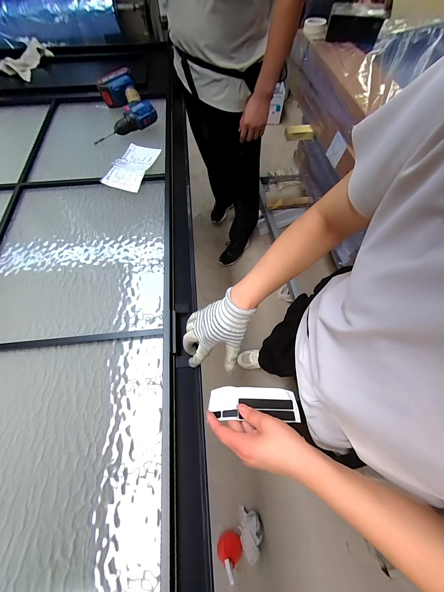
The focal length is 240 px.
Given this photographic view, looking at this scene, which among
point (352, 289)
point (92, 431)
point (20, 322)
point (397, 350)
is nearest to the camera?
point (397, 350)

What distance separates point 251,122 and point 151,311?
2.604ft

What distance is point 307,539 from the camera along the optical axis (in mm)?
1046

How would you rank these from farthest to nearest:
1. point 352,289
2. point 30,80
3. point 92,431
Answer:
point 30,80, point 92,431, point 352,289

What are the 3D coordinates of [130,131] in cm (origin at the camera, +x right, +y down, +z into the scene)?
(-29.8, -53.2, 77.3)

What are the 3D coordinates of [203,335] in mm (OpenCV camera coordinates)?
(-33, 69, 416)

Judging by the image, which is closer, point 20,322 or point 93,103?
point 20,322

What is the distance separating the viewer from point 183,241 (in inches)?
26.09

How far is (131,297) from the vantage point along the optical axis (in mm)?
510

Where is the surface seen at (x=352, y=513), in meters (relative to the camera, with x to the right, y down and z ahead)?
(0.134, 0.223, 0.245)

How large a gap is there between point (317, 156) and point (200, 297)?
1.005m

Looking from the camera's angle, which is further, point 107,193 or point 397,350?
point 107,193

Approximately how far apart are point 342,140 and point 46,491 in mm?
1298

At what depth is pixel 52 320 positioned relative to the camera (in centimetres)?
49.0

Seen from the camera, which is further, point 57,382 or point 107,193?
point 107,193

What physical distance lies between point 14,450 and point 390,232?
605mm

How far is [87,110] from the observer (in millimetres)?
875

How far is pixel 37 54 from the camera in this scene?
0.975 m

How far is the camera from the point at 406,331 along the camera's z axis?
19.9cm

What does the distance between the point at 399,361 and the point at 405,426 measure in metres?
0.051

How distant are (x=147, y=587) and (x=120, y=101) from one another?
117.2cm

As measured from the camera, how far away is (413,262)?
201 millimetres

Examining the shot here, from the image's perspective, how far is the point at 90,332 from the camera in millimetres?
482
